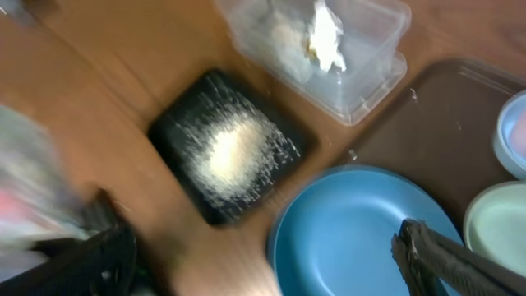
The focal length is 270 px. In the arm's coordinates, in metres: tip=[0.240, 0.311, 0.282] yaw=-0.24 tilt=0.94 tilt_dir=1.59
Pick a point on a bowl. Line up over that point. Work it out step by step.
Bowl: pixel (512, 160)
Where the gripper would land: (334, 270)
Error right in the picture: about 0.205 m
Error up in the picture: about 0.105 m
Picture right, in the arm's axes = (cos(yaw), sin(yaw)) = (cos(-0.24), sin(-0.24)) = (0.971, -0.238)
Picture up, in the arm's axes = (-sin(yaw), cos(yaw)) = (0.238, 0.971)
Move = error right * picture right + error up * picture up = 0.205 * (0.971, -0.238) + 0.105 * (0.238, 0.971) = (0.224, 0.053) m
Target = tip + move = (0.240, 0.311) + (0.224, 0.053) = (0.464, 0.364) m
Length of the move = sqrt(0.224^2 + 0.053^2) = 0.230 m
Lined up already (within 0.02 m)? 0.230 >= 0.02, so no
